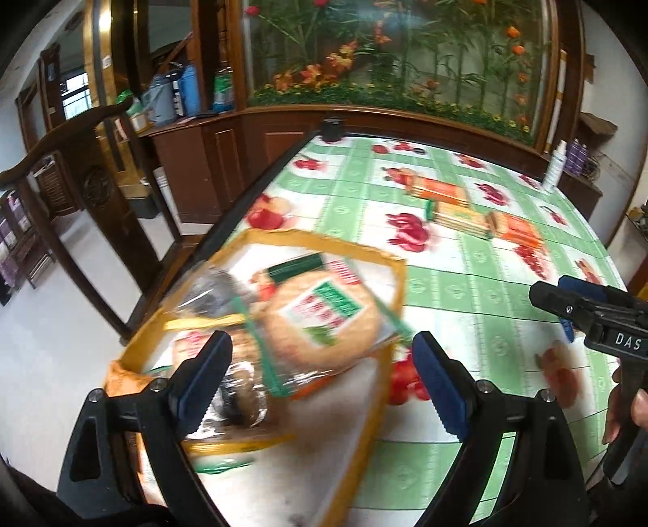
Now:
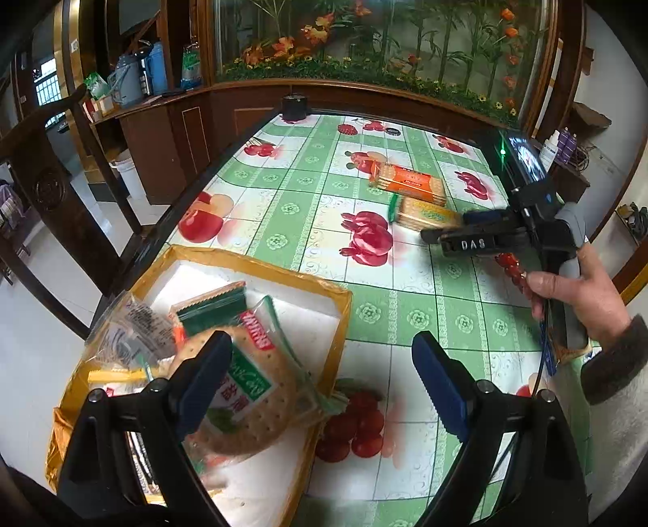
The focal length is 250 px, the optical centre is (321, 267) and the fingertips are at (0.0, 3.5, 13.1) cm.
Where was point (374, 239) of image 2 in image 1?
[414, 233]
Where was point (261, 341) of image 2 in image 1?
[351, 278]
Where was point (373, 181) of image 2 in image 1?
[408, 190]
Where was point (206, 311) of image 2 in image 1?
[292, 268]
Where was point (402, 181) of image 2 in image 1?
[433, 189]
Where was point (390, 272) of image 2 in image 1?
[429, 257]
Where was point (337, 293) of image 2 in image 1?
[395, 260]
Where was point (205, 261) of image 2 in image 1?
[278, 241]
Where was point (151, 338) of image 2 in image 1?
[237, 292]
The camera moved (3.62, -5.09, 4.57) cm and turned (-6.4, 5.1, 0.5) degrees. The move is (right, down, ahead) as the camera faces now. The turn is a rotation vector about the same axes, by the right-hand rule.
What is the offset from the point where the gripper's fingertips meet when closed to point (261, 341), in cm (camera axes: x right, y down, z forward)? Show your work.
Same point in image 1: (351, 278)
Lens distortion: small
Without the rotation = (351, 278) rotated by (6.4, -5.1, -0.5) degrees = (329, 250)
Parallax in y = 250 - 341 = -91 px
Pixels from centre = 250 - 267 = -17 px
Depth = (focal length × move down - pixels from centre × move ahead) / parallax = (250 × (-5.09) - (-17) × 4.57) / (-91) = (-1272.5 - (-77.69)) / (-91) = -1194.81 / (-91) = 13.1 cm
Right of the camera ≈ -3.3 cm
Down from the camera ≈ 4.1 cm
From the fingertips = (right, down, depth) - fingertips = (-3.3, 4.1, 13.1) - (0.0, 3.5, 13.1) = (-3.3, 0.6, 0.0) cm
Between the fingers? maybe
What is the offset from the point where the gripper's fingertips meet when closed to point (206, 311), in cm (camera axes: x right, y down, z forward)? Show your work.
Same point in image 1: (292, 268)
Lens distortion: small
Without the rotation = (292, 268) rotated by (6.4, -5.1, -0.5) degrees = (269, 240)
Parallax in y = 240 - 311 = -71 px
Pixels from centre = 240 - 267 = -27 px
Depth = (focal length × move down - pixels from centre × move ahead) / parallax = (250 × (-5.09) - (-27) × 4.57) / (-71) = (-1272.5 - (-123.39)) / (-71) = -1149.11 / (-71) = 16.2 cm
Right of the camera ≈ -8.1 cm
Down from the camera ≈ 3.1 cm
From the fingertips = (right, down, depth) - fingertips = (-8.1, 3.1, 16.2) - (0.0, 3.5, 13.1) = (-8.1, -0.4, 3.1) cm
Between the fingers? no
